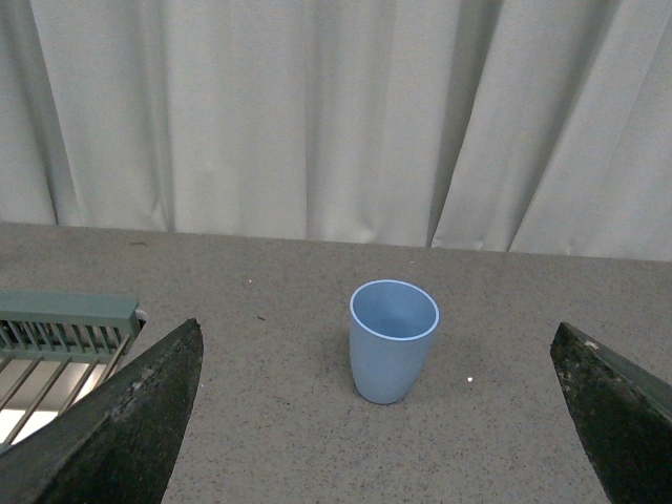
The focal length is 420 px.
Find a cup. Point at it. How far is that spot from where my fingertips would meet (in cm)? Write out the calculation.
Where the fingertips would meet: at (372, 346), depth: about 10.2 cm
Cup: at (393, 314), depth: about 42.1 cm
Ahead = object depth - fingertip depth = 42.1 - 10.2 = 31.9 cm
Right of the fingertips: about 4.9 cm
Down from the fingertips: about 3.5 cm
Straight-line distance = sqrt(ahead^2 + right^2 + down^2) = sqrt(31.9^2 + 4.9^2 + 3.5^2) = 32.5 cm
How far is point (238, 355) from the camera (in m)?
0.456
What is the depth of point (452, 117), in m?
0.557
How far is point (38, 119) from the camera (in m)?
0.593
